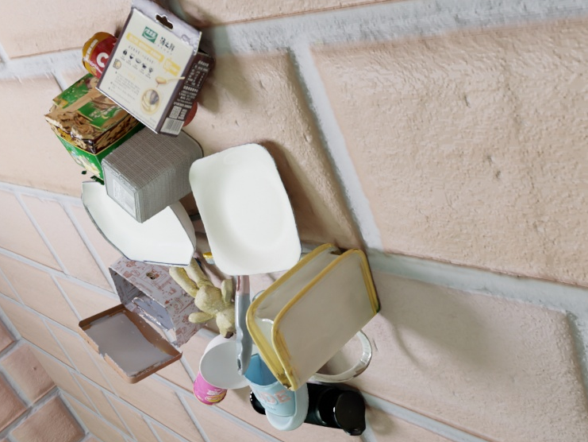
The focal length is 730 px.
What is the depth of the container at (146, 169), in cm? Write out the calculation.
Endpoints: (112, 199), (195, 140)
Actual span ≈ 14.2 cm
Span in pixels = √((195 − 112)² + (199 − 140)²) = 102 px
Distance = focal length × actual span / span in pixels = 730 × 14.2 / 102 = 101.6 cm
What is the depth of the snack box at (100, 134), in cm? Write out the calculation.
Endpoints: (87, 74), (101, 181)
Actual span ≈ 15.3 cm
Span in pixels = √((101 − 87)² + (181 − 74)²) = 108 px
Distance = focal length × actual span / span in pixels = 730 × 15.3 / 108 = 103.4 cm
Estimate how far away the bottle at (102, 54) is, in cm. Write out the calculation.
Endpoints: (85, 42), (188, 125)
Actual span ≈ 17.0 cm
Span in pixels = √((188 − 85)² + (125 − 42)²) = 132 px
Distance = focal length × actual span / span in pixels = 730 × 17.0 / 132 = 94.0 cm
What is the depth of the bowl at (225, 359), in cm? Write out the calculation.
Endpoints: (220, 335), (220, 388)
Actual span ≈ 9.2 cm
Span in pixels = 388 − 335 = 53 px
Distance = focal length × actual span / span in pixels = 730 × 9.2 / 53 = 126.7 cm
